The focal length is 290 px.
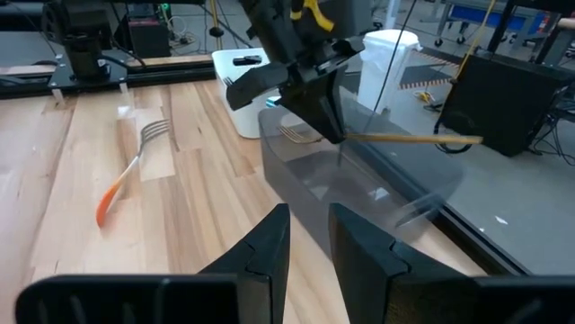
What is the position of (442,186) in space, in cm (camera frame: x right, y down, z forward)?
(16.8, 2.6, 31.2)

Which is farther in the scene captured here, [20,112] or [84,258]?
[20,112]

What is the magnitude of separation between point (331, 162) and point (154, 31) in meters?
2.778

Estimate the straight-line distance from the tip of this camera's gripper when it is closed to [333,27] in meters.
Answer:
0.195

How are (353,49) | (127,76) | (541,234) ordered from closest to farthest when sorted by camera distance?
1. (353,49)
2. (127,76)
3. (541,234)

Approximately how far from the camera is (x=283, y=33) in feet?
0.879

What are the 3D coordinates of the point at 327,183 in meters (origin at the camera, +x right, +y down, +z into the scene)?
(0.053, 0.026, 0.372)

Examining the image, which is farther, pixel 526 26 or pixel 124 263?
pixel 526 26

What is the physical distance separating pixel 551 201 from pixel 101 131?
6.852 feet

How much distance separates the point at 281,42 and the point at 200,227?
0.199m

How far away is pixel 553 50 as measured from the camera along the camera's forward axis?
1.969m

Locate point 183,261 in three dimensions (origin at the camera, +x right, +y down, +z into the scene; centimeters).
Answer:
(-9.4, 9.1, 26.7)

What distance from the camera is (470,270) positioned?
279 mm

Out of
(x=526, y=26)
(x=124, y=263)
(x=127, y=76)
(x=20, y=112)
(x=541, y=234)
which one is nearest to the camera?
(x=124, y=263)

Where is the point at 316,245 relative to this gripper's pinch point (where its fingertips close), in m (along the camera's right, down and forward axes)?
(0.020, 0.064, 0.183)

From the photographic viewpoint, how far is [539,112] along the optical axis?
170.2cm

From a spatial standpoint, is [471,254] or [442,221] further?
[442,221]

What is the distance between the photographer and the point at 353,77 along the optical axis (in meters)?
3.042

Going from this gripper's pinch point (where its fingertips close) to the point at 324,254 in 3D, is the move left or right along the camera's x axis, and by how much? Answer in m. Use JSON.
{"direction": "right", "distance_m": 0.027}

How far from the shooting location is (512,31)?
3131 millimetres

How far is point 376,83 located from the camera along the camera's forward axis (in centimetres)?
203.6

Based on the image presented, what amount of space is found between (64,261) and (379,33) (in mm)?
2193

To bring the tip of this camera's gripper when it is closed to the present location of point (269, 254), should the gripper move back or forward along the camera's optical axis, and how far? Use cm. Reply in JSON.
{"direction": "back", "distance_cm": 4.2}

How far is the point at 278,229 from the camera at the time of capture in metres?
0.082

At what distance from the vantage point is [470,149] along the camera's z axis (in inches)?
77.20

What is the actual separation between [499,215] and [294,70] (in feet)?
5.412

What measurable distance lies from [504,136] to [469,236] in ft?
6.585
